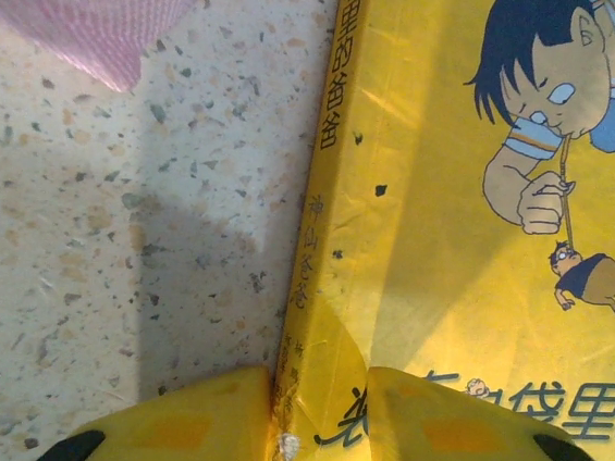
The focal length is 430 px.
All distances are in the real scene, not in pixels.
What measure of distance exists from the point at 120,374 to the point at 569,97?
4.49 inches

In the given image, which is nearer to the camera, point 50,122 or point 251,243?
point 50,122

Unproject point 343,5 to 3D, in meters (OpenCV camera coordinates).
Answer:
(0.007, -0.045, 0.085)

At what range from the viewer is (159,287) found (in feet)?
0.257

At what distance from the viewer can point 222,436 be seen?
0.062 m

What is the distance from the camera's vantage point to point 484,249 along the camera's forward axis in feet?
0.320

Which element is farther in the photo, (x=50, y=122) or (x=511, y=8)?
(x=511, y=8)

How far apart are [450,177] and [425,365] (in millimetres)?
43

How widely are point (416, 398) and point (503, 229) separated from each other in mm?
47

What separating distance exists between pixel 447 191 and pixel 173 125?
57mm

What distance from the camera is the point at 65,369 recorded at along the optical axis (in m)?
0.072

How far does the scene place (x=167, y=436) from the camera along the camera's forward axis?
0.064m

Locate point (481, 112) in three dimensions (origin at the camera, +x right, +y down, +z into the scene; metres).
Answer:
(0.038, -0.026, 0.092)

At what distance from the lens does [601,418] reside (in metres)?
0.116

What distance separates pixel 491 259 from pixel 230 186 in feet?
0.204

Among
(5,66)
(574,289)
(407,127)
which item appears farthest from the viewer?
(574,289)

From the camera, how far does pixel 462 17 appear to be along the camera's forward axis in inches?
3.44

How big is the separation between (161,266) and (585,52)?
10.6 centimetres

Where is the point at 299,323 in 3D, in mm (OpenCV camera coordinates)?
(-2, 19, 86)

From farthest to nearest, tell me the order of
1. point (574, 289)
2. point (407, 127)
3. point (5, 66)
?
point (574, 289), point (407, 127), point (5, 66)

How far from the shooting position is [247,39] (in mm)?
79

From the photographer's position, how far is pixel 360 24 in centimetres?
8.0

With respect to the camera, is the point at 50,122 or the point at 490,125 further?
the point at 490,125
